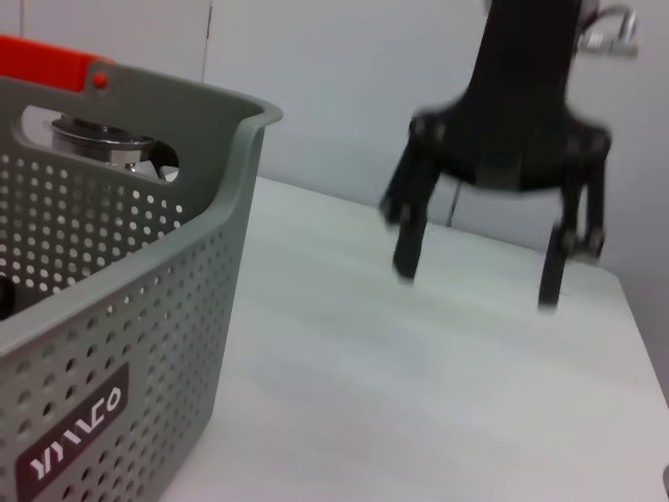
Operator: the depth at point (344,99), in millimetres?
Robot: ~853mm
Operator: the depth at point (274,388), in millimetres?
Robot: ~435mm
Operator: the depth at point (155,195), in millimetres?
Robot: ~387mm
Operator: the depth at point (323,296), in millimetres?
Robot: ~583mm
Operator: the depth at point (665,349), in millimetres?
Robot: ~839mm
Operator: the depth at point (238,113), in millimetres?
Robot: ~350mm
